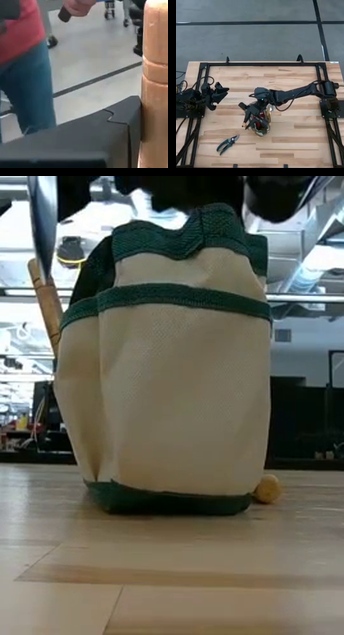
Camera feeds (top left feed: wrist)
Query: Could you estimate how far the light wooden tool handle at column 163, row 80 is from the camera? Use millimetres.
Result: 81
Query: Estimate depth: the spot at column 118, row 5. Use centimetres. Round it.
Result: 388
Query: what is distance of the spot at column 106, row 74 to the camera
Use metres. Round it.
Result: 2.30
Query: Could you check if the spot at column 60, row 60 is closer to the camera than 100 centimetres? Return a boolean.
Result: false
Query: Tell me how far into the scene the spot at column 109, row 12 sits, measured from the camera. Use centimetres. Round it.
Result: 364
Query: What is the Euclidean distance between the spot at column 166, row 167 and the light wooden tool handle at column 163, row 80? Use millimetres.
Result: 41
